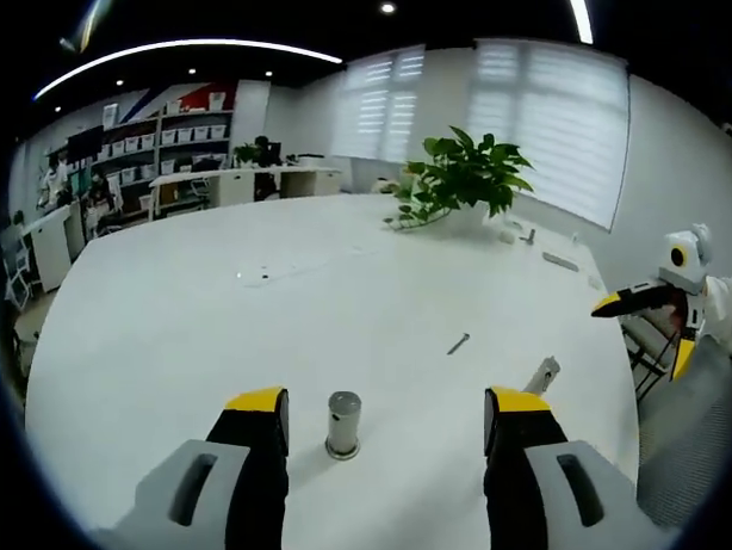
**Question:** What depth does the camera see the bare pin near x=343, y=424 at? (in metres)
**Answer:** About 0.133 m

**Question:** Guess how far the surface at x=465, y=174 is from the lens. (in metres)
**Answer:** About 0.671 m

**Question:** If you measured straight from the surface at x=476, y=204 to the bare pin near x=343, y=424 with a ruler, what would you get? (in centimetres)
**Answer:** About 73.9 cm

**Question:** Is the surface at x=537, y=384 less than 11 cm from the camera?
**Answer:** No

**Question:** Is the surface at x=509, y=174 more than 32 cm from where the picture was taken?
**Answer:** Yes

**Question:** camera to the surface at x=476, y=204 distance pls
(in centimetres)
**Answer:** About 70.5 cm

